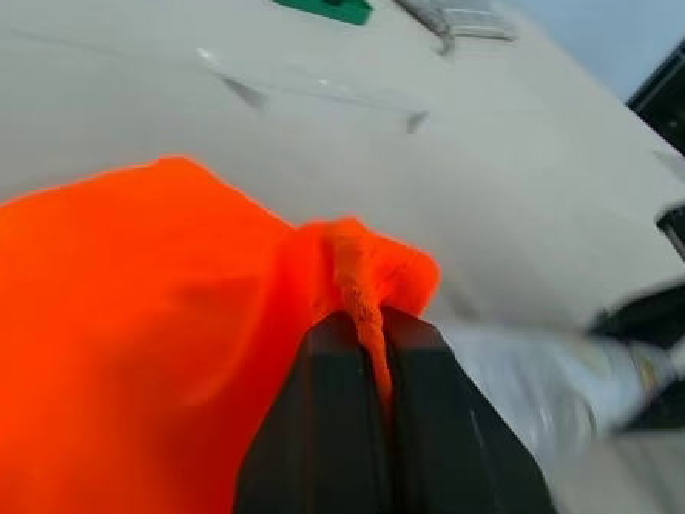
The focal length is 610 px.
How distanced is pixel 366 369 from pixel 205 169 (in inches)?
7.80

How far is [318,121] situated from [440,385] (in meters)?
0.287

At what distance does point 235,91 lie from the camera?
1.045ft

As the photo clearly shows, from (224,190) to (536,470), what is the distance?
180mm

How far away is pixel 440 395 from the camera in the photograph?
2.71 inches

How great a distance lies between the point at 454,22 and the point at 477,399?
0.602 meters

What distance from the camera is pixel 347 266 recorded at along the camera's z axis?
0.091 m

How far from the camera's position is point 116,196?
191mm

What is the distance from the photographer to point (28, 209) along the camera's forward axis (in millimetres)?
167

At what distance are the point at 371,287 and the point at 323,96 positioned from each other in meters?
0.301

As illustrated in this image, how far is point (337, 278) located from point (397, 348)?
0.019 m

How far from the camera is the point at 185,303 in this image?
16.7cm

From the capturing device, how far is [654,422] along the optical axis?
185 millimetres

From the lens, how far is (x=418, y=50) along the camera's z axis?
53.6 centimetres

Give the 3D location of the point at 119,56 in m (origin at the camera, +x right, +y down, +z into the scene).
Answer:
(-0.105, -0.095, 0.287)

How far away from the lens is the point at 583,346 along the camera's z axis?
179 mm

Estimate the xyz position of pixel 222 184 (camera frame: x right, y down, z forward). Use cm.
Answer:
(-4.5, -2.7, 22.8)

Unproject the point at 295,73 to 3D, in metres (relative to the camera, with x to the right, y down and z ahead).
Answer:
(-0.029, -0.111, 0.375)
